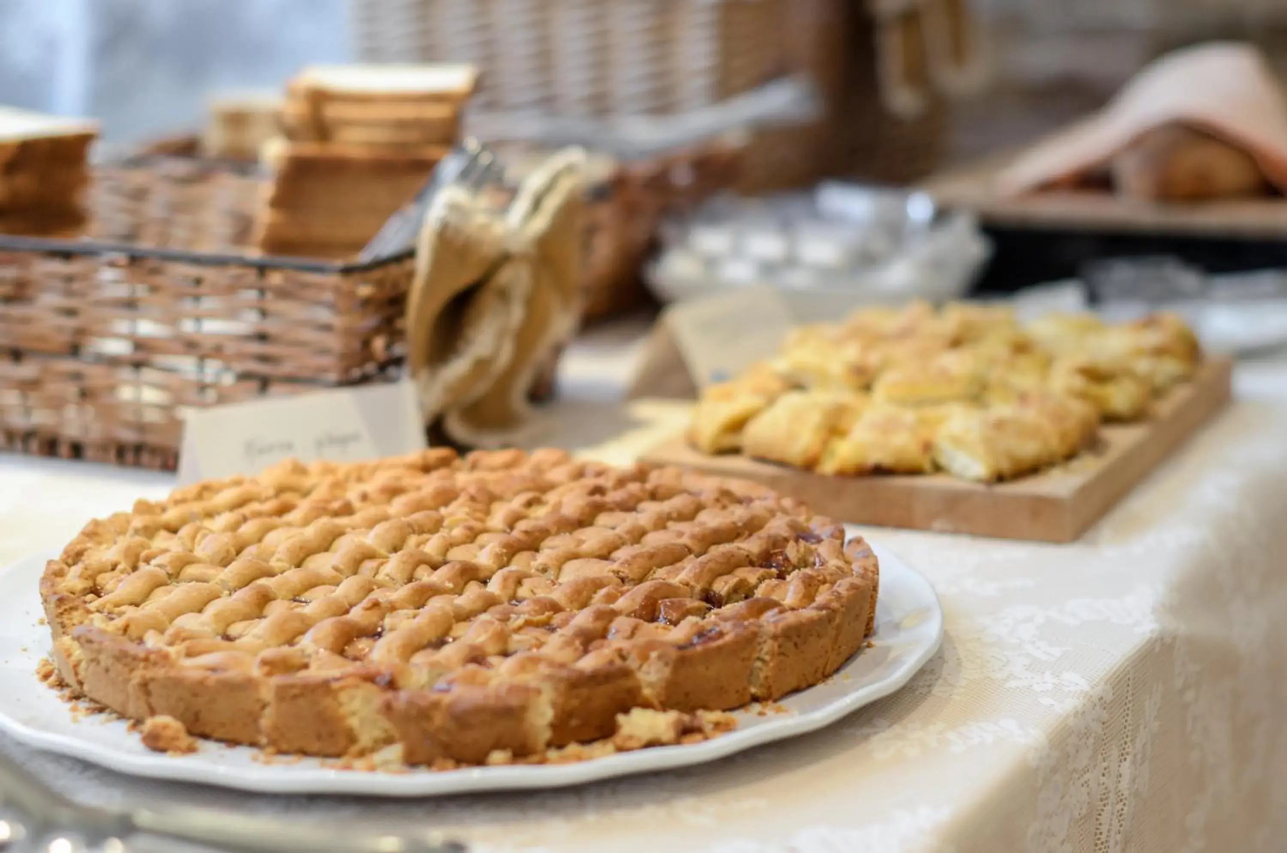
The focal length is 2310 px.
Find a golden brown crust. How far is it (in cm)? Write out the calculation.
Position in the image: (452, 603)
Edge pixels: (46, 616), (870, 591)
Size in pixels = sqrt((870 - 46)**2 + (616 - 591)**2) = 824 px
Real size ~ 28.1 cm
Depth = focal length * real size / size in pixels = 2310 * 28.1 / 824 = 78.8 cm
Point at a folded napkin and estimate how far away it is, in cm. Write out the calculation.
Position in the image: (494, 299)
Edge pixels: (451, 437), (561, 152)
Size in pixels = sqrt((561 - 451)**2 + (437 - 152)**2) = 305 px
Real size ~ 14.1 cm
Depth = focal length * real size / size in pixels = 2310 * 14.1 / 305 = 106.8 cm
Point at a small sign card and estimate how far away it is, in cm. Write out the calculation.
Position in the image: (301, 431)
Edge pixels: (180, 449), (420, 413)
Size in pixels = sqrt((420 - 180)**2 + (449 - 413)**2) = 243 px
Real size ~ 10.3 cm
Depth = focal length * real size / size in pixels = 2310 * 10.3 / 243 = 97.9 cm
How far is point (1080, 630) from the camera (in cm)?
87.3
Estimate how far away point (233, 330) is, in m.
1.009
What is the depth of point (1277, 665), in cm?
101.5
